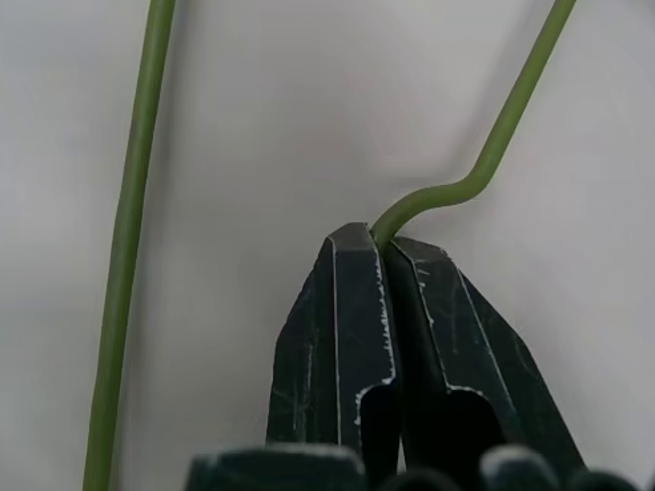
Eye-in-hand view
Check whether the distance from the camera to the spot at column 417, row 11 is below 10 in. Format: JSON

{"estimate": true}

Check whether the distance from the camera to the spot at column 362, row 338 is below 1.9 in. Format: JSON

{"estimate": false}

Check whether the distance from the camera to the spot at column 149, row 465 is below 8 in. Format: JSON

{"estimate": true}

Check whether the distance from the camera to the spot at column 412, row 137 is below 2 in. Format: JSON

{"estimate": false}

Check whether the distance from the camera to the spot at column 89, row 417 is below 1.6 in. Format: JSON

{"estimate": false}

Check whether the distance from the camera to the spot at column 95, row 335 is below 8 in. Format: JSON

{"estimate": true}

